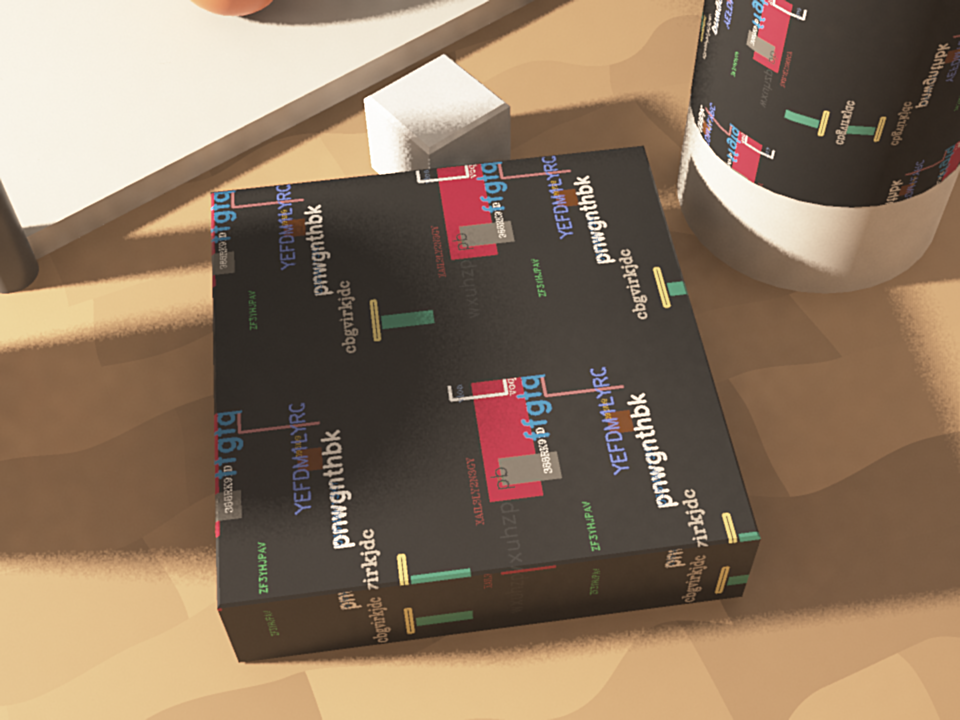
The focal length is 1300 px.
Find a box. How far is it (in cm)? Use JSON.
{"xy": [462, 407], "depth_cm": 35.3}
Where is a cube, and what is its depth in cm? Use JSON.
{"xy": [436, 121], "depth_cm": 42.0}
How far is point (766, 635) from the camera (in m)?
0.35
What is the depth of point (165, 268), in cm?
43.0
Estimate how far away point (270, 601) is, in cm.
32.1
